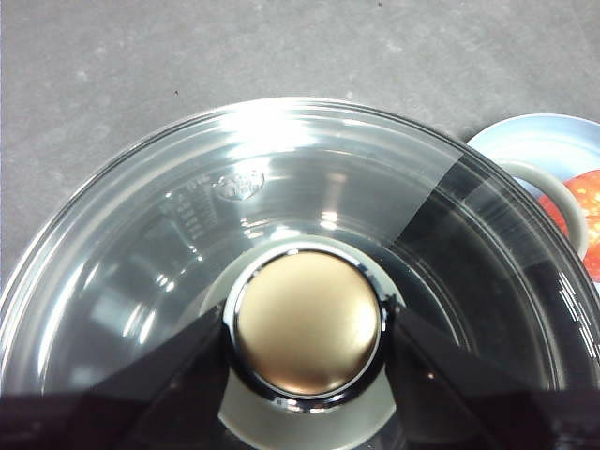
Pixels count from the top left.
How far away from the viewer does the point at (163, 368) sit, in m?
0.089 m, roughly.
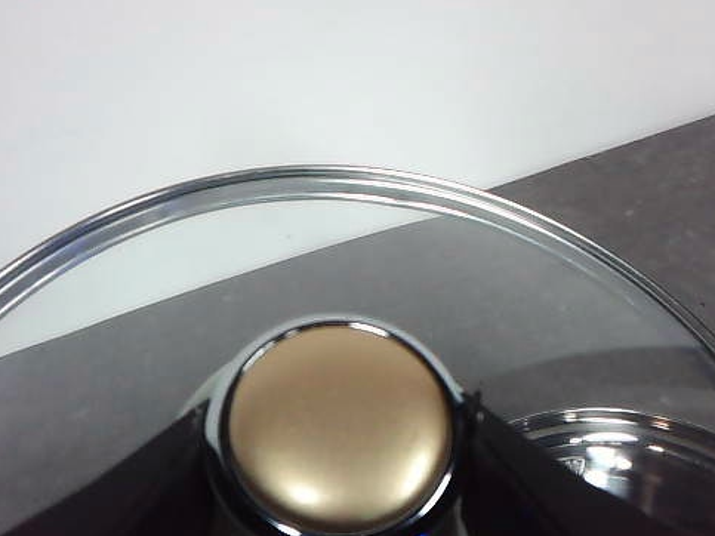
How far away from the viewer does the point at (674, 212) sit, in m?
0.776 m, roughly.
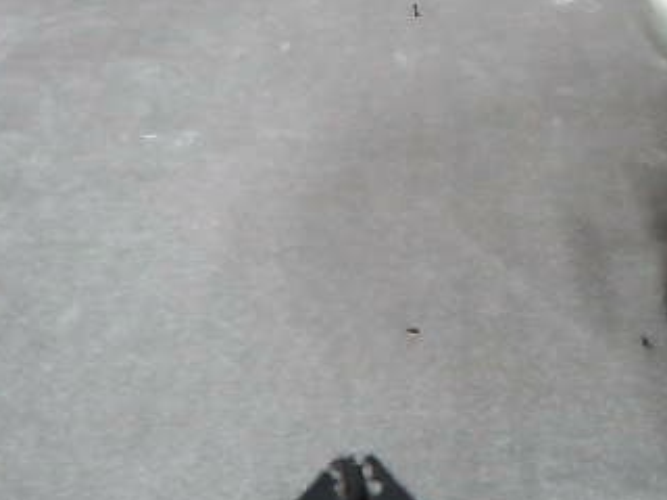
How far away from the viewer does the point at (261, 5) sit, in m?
0.512 m, roughly.
